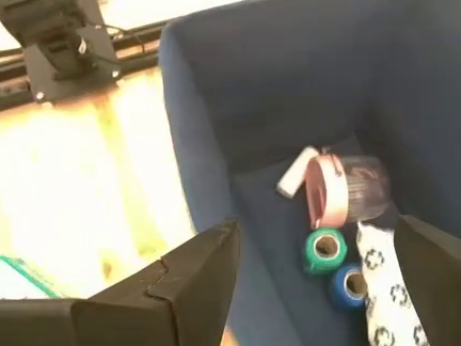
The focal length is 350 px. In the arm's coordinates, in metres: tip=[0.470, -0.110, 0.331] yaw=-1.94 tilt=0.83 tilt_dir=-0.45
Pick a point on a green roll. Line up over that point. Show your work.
Green roll: pixel (324, 251)
Where the gripper would land: (267, 314)
Offset right in the picture ≈ 0.064 m
Offset up in the picture ≈ 0.067 m
Picture right, in the arm's axes = (cos(yaw), sin(yaw)) = (cos(-1.94), sin(-1.94)) = (-0.361, -0.933)
Picture up, in the arm's axes = (-sin(yaw), cos(yaw)) = (0.933, -0.361)
Move = offset right · picture right + offset up · picture up = 0.064 · (-0.361, -0.933) + 0.067 · (0.933, -0.361) = (0.039, -0.084) m
Target = tip + move = (0.470, -0.110) + (0.039, -0.084) = (0.509, -0.194) m
Length of the move = √(0.039² + (-0.084)²) = 0.093 m
Already lined up (within 0.02 m)? 0.093 ≥ 0.02, so no
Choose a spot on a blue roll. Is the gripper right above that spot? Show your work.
Blue roll: pixel (349, 285)
Where the gripper would land: (267, 314)
Offset right in the picture ≈ 0.090 m
Offset up in the picture ≈ 0.027 m
Picture right, in the arm's axes = (cos(yaw), sin(yaw)) = (cos(-1.94), sin(-1.94)) = (-0.361, -0.933)
Picture up, in the arm's axes = (-sin(yaw), cos(yaw)) = (0.933, -0.361)
Move = offset right · picture right + offset up · picture up = 0.090 · (-0.361, -0.933) + 0.027 · (0.933, -0.361) = (-0.007, -0.094) m
Target = tip + move = (0.470, -0.110) + (-0.007, -0.094) = (0.463, -0.204) m
Length of the move = √((-0.007)² + (-0.094)²) = 0.094 m
Lined up (within 0.02 m)? 0.094 ≥ 0.02, so no
